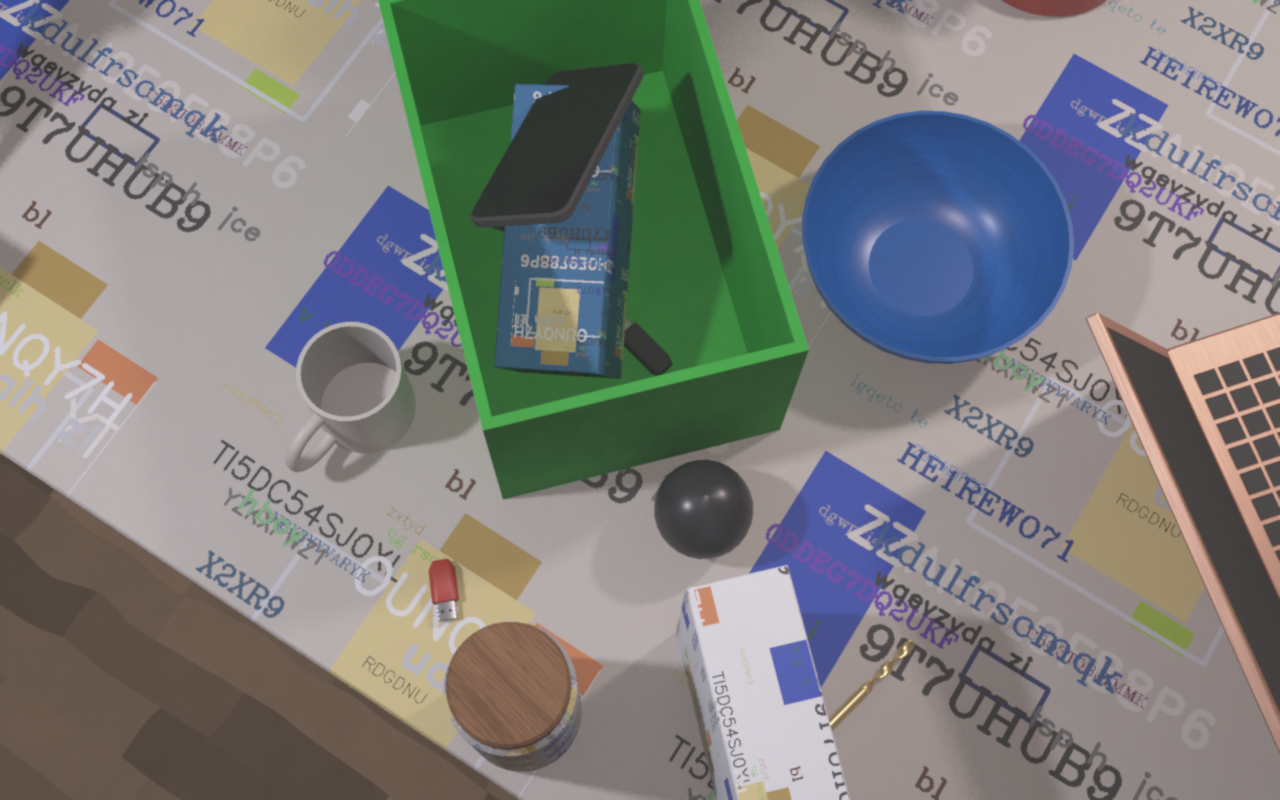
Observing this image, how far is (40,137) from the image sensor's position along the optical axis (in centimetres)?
114.5

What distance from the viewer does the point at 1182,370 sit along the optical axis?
109.1 cm

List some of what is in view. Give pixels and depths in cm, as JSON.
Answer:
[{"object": "bowl", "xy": [937, 237], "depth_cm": 112.7}]

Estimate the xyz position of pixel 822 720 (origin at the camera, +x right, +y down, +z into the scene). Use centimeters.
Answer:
(10.2, 18.0, 86.6)

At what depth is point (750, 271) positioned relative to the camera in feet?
3.316

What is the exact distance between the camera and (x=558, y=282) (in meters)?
1.017

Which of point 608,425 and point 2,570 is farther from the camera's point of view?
point 2,570

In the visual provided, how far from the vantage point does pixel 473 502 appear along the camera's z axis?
1.066 m

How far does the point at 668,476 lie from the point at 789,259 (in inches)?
7.99

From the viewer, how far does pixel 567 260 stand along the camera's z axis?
1.017 m

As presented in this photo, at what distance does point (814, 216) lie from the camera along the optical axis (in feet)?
3.566

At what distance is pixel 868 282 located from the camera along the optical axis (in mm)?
1115

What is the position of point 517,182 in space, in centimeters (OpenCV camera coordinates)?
(-7.6, -13.6, 96.3)

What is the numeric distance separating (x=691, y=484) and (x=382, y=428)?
0.212m

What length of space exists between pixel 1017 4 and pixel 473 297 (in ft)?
1.553

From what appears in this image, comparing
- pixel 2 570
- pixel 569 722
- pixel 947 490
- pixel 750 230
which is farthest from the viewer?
pixel 2 570

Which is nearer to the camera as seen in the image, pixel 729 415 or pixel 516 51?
pixel 729 415

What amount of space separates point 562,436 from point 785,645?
0.635ft
